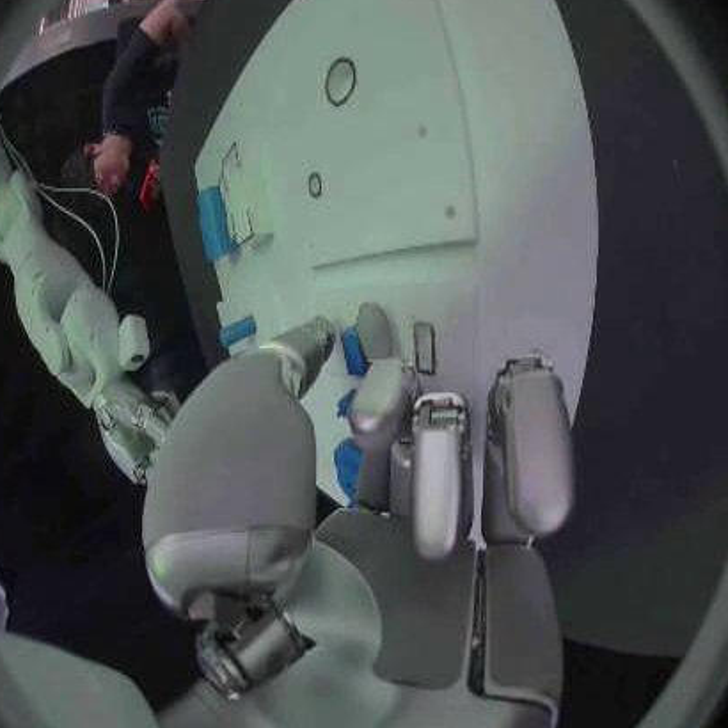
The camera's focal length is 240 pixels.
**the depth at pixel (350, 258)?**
around 13.9 centimetres

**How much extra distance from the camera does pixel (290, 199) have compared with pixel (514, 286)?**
around 6.3 centimetres

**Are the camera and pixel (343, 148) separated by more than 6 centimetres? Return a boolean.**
true

